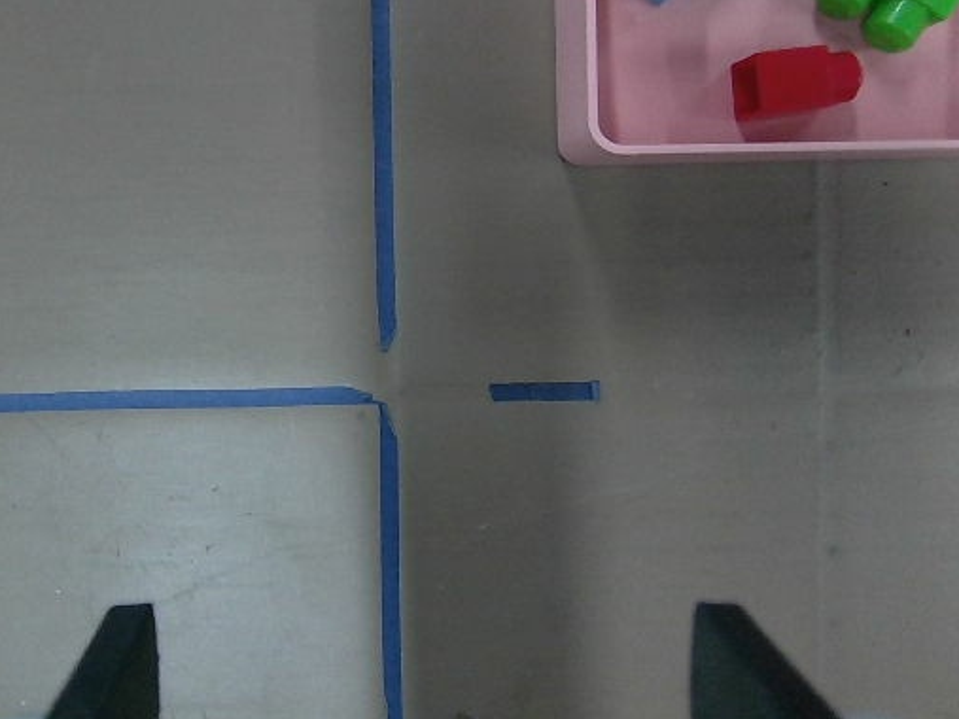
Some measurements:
- Estimate the distance between the camera and the red block @ 795,86. Report lengths in millimeters.
= 444
- Quick check: the red block @ 795,86 wider than 80 mm?
= no
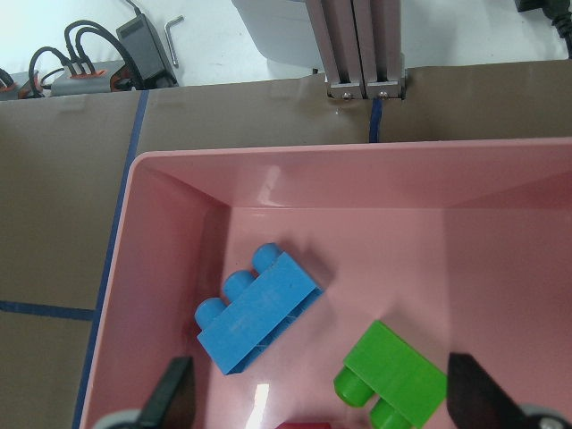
- Estimate the distance between the camera and the blue block @ 259,308. Report lengths in millimeters.
= 311
- Quick check: the blue block @ 259,308 wider than 40 mm?
= yes
